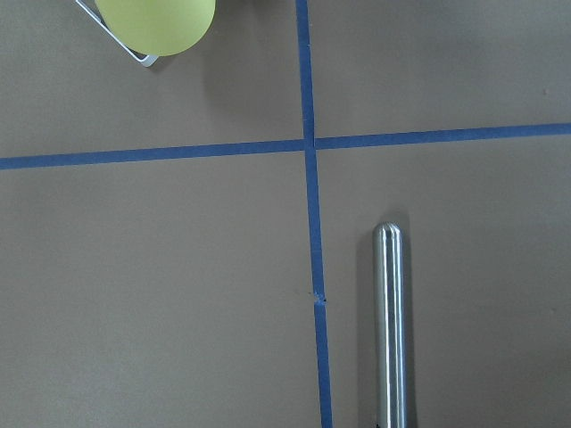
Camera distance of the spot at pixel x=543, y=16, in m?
It's 0.353 metres away.

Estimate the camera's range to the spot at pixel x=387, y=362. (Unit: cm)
It's 35.2 centimetres away.

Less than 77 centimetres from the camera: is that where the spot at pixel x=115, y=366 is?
yes

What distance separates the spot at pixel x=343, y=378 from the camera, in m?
0.368 metres, roughly.

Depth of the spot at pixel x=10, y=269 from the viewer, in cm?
36.4 centimetres from the camera.

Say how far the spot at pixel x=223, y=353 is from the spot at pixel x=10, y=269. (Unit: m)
Just about 0.202 metres.

